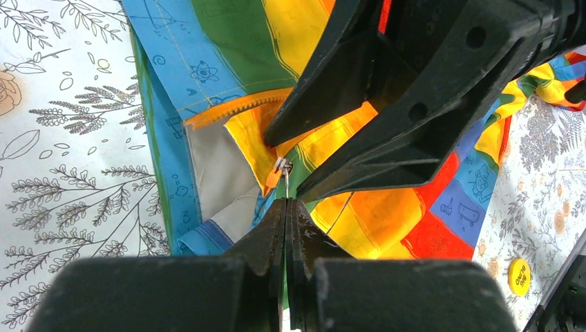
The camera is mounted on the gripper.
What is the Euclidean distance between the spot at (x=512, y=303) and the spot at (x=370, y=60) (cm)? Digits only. 42.3
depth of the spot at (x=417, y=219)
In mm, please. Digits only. 262
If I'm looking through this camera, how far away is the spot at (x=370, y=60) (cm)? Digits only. 17.3
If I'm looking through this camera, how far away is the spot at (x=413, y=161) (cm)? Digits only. 15.4
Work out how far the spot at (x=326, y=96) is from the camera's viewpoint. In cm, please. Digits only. 17.9
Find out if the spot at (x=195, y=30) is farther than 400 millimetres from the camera No.
